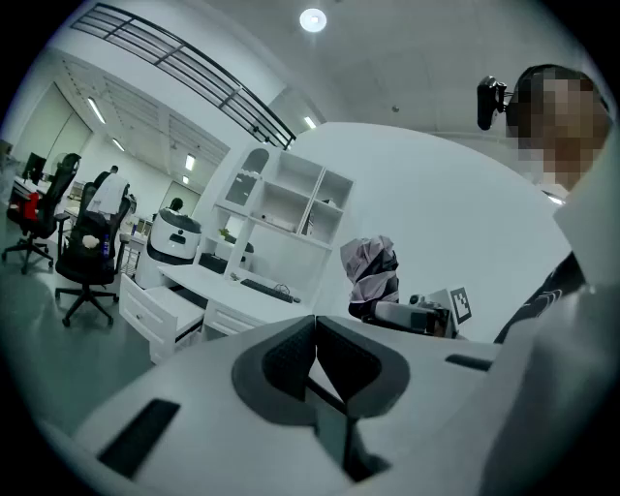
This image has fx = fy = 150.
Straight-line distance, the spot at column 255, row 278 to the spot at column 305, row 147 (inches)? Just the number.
96.7
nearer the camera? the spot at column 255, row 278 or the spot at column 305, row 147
spot at column 255, row 278
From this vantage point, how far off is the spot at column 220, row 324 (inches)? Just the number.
25.0
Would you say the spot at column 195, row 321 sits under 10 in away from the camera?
no
